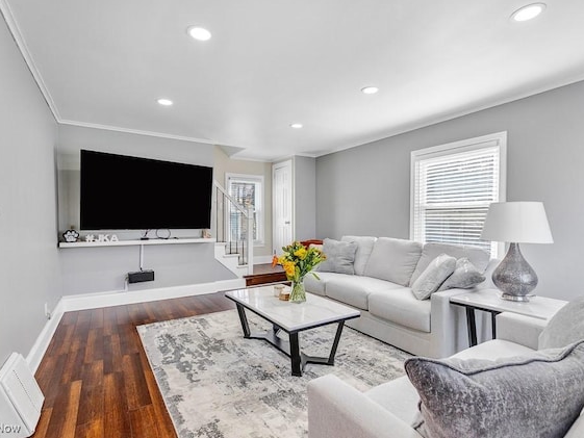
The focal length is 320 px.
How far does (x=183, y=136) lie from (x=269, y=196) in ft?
8.63

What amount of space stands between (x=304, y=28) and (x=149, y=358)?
2.90 metres

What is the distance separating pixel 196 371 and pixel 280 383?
0.69 metres

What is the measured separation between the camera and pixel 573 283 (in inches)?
116

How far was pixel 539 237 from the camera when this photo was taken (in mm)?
2353

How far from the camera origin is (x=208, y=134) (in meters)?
4.91

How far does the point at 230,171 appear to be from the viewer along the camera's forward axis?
22.3ft

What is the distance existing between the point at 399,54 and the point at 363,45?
33cm

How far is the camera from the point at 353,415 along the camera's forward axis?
1003 mm

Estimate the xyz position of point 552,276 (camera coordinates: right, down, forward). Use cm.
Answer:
(251, 55, 308)

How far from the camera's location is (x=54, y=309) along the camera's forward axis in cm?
370

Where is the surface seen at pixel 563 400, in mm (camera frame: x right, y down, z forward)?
(647, 431, 762)

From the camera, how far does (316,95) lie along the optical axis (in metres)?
3.35

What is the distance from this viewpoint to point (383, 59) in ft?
8.50

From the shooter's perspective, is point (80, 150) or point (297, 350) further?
point (80, 150)

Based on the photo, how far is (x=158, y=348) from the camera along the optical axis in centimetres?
303

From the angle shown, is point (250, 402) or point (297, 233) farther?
point (297, 233)

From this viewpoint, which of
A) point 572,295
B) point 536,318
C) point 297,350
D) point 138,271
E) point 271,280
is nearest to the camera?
point 536,318

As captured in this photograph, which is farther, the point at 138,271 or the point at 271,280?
the point at 271,280

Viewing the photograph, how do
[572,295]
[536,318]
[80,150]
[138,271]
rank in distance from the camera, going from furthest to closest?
1. [138,271]
2. [80,150]
3. [572,295]
4. [536,318]

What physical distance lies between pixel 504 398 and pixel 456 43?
244 cm

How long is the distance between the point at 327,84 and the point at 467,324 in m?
2.47

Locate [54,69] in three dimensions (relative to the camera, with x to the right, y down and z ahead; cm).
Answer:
(-204, -129, 279)
